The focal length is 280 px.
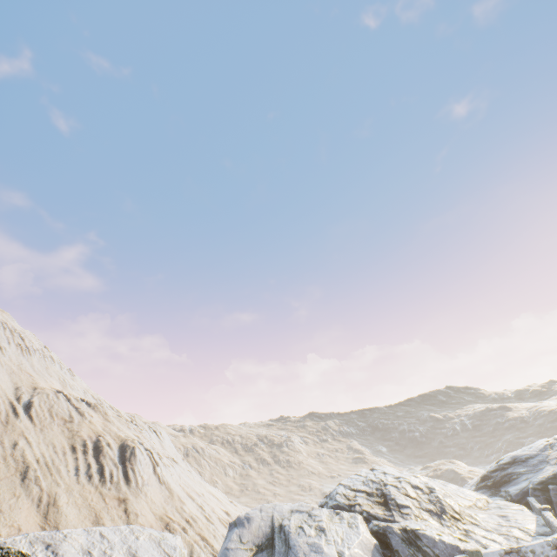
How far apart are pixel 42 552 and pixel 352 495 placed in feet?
70.7

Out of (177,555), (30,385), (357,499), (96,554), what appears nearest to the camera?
(96,554)

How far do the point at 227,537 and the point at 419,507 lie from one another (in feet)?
49.0

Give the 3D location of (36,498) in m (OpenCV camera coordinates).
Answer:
(-22.53, 20.50, 25.98)

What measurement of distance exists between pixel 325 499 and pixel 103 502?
22657mm

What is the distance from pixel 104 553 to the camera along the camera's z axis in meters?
12.0

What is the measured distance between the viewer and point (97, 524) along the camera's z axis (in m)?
25.9

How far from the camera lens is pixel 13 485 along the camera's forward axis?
86.4 feet

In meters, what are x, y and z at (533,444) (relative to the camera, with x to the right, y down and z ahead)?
(29.22, 18.97, 31.86)

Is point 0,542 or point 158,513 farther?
point 158,513

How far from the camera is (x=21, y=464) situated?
94.3 ft

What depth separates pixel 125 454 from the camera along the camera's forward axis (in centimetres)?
3600

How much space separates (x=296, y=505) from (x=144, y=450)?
27.3 meters

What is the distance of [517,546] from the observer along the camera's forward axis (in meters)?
14.7

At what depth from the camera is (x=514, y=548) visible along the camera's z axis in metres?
14.6

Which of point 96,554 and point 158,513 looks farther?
point 158,513

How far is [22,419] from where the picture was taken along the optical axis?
3512 cm

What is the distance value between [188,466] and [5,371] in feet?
148

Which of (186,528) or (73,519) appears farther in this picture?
(186,528)

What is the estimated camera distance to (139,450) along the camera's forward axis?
37625 millimetres

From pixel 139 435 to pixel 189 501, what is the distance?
51.0ft

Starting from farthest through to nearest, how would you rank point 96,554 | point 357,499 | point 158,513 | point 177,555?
1. point 158,513
2. point 357,499
3. point 177,555
4. point 96,554

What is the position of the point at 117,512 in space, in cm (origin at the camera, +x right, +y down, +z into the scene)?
(-1629, 2357, 2809)
